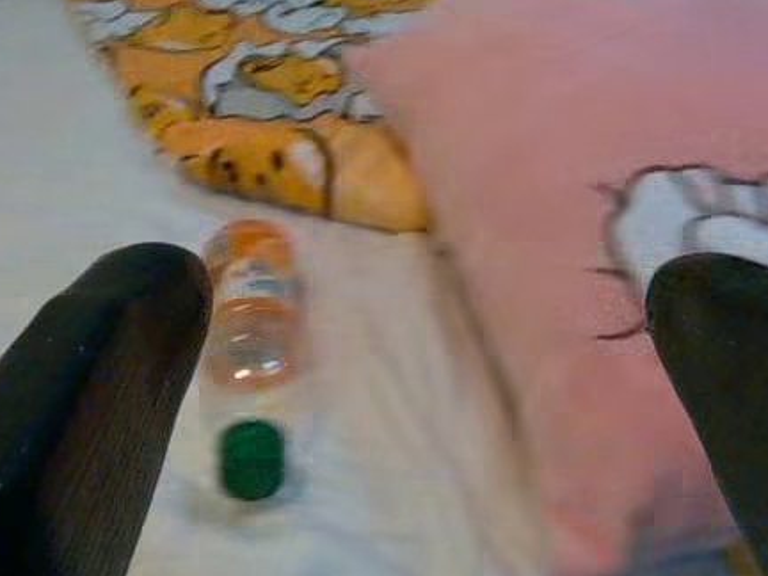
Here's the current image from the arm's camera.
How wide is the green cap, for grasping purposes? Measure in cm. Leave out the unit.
2.7
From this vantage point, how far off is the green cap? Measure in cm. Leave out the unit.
29.4
